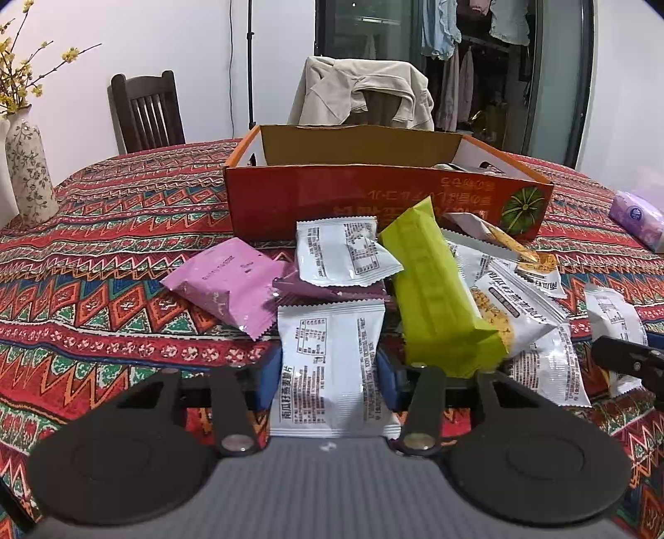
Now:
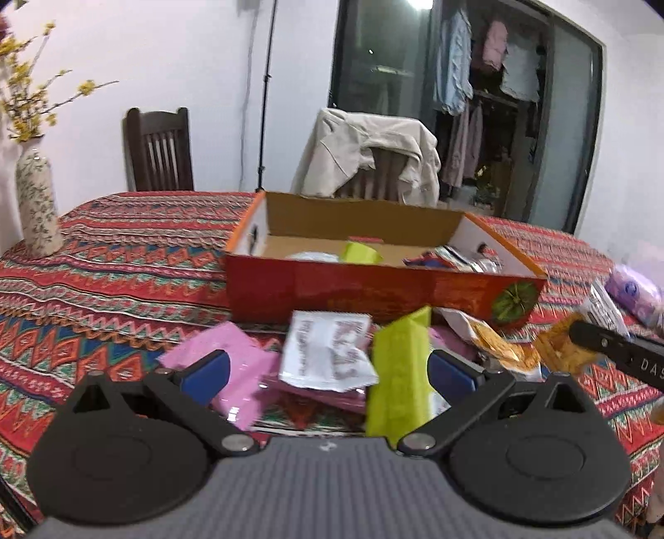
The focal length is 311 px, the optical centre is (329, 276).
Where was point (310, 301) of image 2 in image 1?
[314, 209]
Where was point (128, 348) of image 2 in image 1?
[130, 281]
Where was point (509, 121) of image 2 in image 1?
[501, 66]
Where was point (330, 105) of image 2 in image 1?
[317, 54]
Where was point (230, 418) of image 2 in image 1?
[240, 326]
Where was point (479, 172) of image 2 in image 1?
[474, 117]
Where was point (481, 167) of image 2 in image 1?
[475, 112]
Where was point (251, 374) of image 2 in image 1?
[260, 282]
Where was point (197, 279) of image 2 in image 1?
[197, 212]
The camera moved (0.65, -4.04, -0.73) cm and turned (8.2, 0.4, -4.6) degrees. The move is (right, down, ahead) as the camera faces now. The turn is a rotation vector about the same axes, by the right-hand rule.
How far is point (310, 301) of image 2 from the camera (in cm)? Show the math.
In image 1: (314, 209)
Lens distortion: small
With the camera's turn undone = (314, 209) rotated by (-8.2, -0.4, 4.6) degrees = (316, 253)
Disparity in y = 253 - 301 = -48 px
Pixels from centre = 253 - 276 = -23 px
Depth = (focal length * move down - pixels from centre * move ahead) / disparity = (311 * (-4.04) - (-23) * (-0.73)) / (-48) = (-1256.44 - 16.79) / (-48) = -1273.23 / (-48) = 26.5 cm
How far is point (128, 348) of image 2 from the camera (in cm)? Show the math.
In image 1: (130, 281)
Lens distortion: too large to triangulate
Estimated depth: about 22.3 cm
